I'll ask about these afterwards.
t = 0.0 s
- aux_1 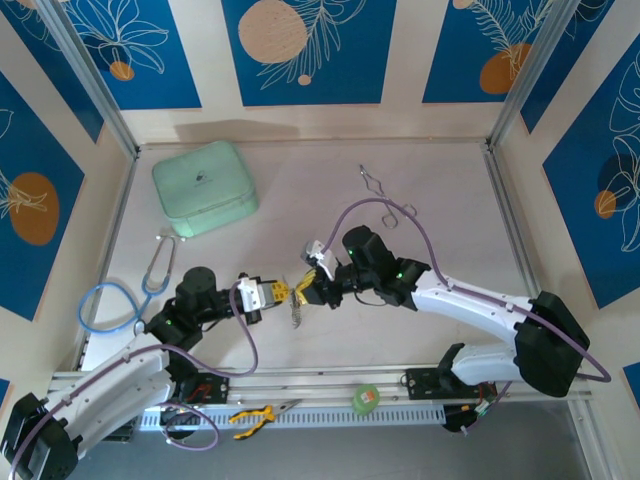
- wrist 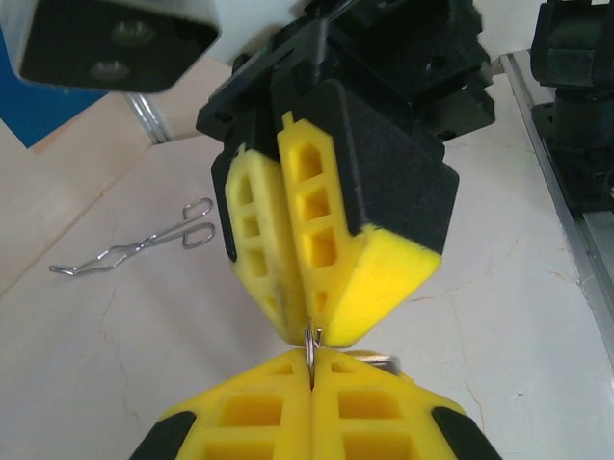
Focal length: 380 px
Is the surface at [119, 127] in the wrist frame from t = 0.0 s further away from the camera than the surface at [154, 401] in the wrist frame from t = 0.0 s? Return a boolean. true
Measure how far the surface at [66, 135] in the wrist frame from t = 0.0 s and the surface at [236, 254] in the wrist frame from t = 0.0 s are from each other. A string stretched from the surface at [66, 135] in the wrist frame from t = 0.0 s to the surface at [236, 254] in the wrist frame from t = 0.0 s would measure 73.4 cm.
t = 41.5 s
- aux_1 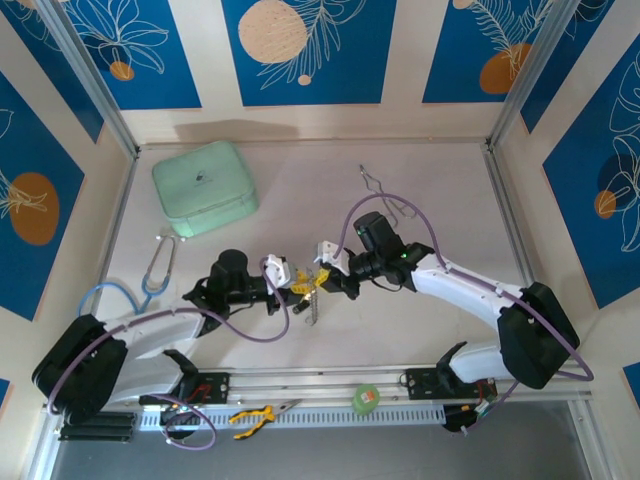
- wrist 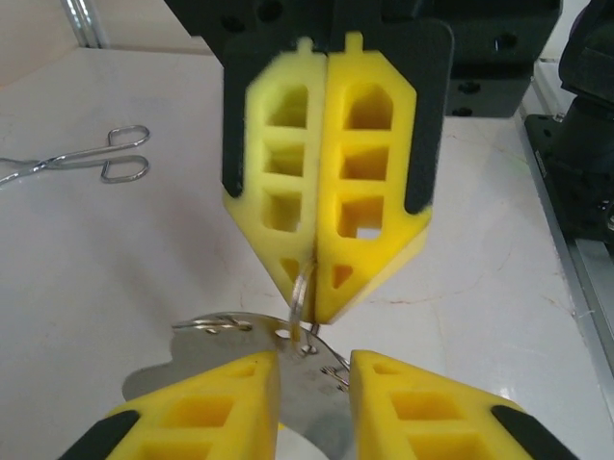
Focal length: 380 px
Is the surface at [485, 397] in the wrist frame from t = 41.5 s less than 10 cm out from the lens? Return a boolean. true
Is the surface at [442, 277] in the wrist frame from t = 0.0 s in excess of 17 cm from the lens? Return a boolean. true
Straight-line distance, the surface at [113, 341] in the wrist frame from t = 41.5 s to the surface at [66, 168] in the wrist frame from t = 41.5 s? The surface at [113, 341] in the wrist frame from t = 41.5 s and the surface at [66, 168] in the wrist frame from t = 41.5 s sit about 23.4 cm from each other.
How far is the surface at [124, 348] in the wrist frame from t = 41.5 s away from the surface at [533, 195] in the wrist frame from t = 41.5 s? From the surface at [124, 348] in the wrist frame from t = 41.5 s to the surface at [533, 195] in the wrist frame from t = 41.5 s it is 35.8 cm.
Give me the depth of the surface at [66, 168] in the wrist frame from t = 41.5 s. The z-distance from the camera to the surface at [66, 168] in the wrist frame from t = 41.5 s is 39.1 cm.
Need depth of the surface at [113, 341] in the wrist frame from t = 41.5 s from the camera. The distance between the lens and the surface at [113, 341] in the wrist frame from t = 41.5 s is 24.7 cm.
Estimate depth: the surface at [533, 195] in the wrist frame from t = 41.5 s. The camera is separated from the surface at [533, 195] in the wrist frame from t = 41.5 s by 34.5 cm.
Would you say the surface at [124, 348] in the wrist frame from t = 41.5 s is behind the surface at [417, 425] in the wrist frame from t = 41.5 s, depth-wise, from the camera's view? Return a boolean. true
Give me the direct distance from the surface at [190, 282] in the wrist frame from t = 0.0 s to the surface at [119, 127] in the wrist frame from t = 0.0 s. From the surface at [190, 282] in the wrist frame from t = 0.0 s to the surface at [119, 127] in the wrist frame from t = 0.0 s it is 54.4 cm.
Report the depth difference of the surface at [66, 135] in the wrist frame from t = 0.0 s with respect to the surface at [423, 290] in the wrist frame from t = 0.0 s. Seen from the camera, the surface at [66, 135] in the wrist frame from t = 0.0 s lies further off than the surface at [423, 290] in the wrist frame from t = 0.0 s by about 37.5 cm.
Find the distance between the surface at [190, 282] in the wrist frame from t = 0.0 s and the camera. The distance between the camera and the surface at [190, 282] in the wrist frame from t = 0.0 s comes out to 43.0 cm.
